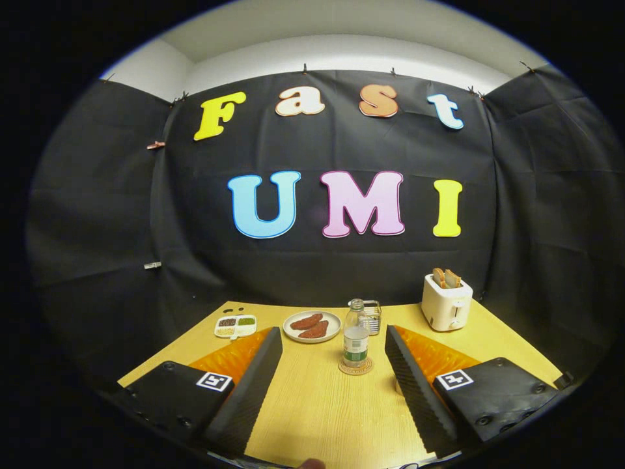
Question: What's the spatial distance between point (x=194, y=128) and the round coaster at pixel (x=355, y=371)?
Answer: 133.5 cm

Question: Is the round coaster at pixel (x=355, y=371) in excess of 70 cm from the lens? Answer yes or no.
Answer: no

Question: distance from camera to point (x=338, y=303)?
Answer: 88.6 cm

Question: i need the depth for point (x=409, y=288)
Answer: 86.5 cm

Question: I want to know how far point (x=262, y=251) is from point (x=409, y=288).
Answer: 68.0 cm

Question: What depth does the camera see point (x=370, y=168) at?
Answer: 83.9 cm

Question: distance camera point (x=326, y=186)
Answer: 85.3 cm

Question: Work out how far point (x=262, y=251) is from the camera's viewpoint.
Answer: 88.9 cm

